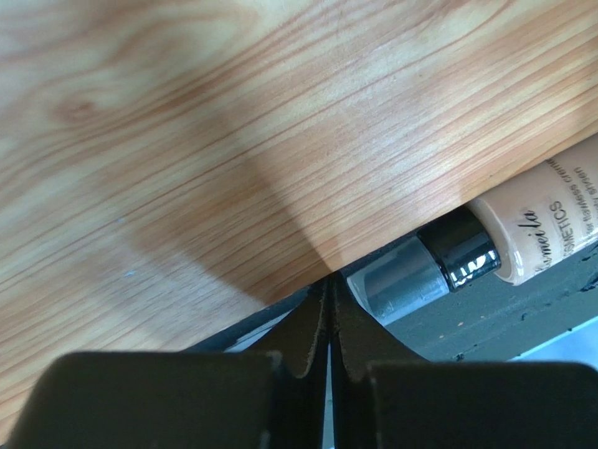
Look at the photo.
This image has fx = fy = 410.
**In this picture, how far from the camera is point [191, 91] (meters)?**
Maybe 0.069 meters.

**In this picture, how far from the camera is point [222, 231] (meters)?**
Maybe 0.094 meters.

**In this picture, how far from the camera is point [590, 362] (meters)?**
Maybe 0.297 meters.

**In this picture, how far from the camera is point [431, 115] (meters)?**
Maybe 0.086 meters.

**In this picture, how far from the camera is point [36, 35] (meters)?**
Maybe 0.058 meters.

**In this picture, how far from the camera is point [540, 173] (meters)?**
Maybe 0.107 meters.

